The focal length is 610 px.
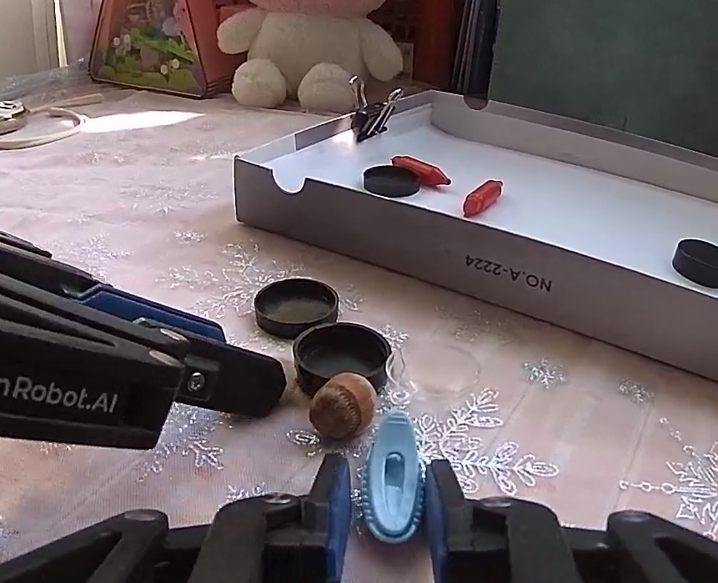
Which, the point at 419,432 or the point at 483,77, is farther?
the point at 483,77

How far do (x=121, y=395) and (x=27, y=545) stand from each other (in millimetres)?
79

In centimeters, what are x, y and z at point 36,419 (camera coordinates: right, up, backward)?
(-5.5, -2.1, -9.4)

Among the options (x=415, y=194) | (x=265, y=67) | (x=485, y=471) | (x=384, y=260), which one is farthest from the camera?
(x=265, y=67)

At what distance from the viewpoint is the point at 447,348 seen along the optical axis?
23.2 centimetres

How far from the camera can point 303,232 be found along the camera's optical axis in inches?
11.69

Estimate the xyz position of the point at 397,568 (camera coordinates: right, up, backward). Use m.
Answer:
(0.009, -0.070, -0.148)

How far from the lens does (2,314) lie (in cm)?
9.8

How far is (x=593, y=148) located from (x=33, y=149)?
42.8 centimetres

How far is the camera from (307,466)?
7.06 inches

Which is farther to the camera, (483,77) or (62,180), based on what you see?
(483,77)

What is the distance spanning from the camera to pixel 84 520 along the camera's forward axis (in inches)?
6.13

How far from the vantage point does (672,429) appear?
0.632 ft

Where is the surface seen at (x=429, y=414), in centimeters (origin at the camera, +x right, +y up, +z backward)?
(2.3, -4.0, -20.0)

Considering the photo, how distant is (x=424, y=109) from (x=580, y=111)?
140mm

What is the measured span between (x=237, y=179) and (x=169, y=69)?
35.7 cm

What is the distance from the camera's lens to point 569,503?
0.167 meters

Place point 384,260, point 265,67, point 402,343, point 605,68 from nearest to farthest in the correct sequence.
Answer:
1. point 402,343
2. point 384,260
3. point 605,68
4. point 265,67

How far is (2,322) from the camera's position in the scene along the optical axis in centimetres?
8.8

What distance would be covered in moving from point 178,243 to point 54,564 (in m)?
0.241

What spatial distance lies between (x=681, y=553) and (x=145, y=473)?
150 millimetres

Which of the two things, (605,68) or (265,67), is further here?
(265,67)

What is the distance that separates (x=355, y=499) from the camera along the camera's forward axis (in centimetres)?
15.5
